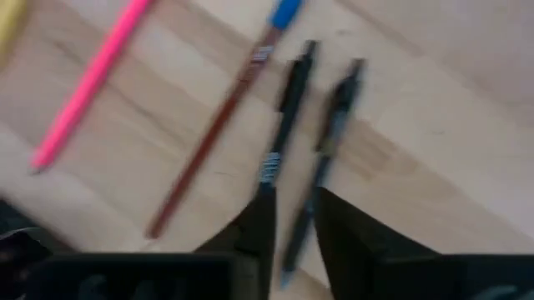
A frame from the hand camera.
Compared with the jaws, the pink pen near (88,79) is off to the left.
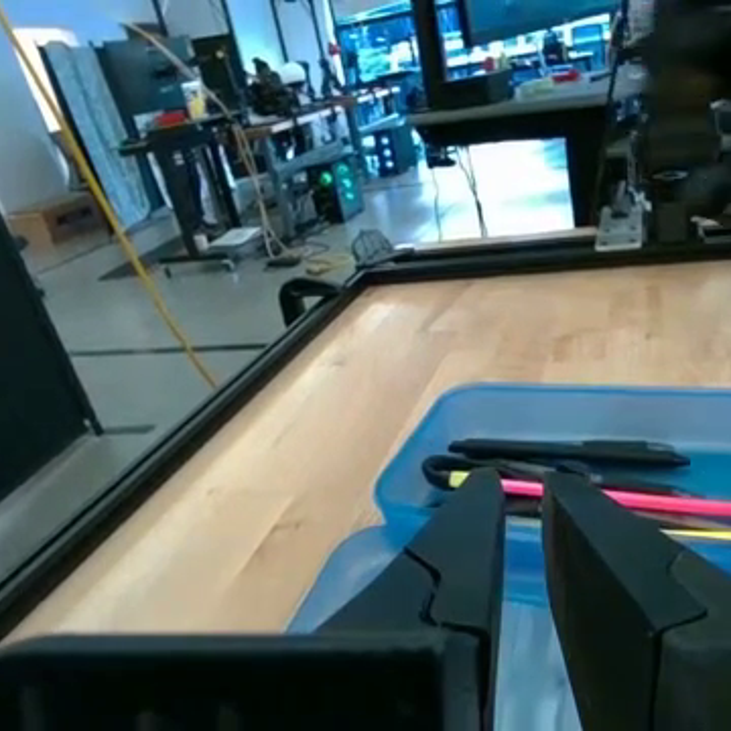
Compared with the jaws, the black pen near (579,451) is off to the right.
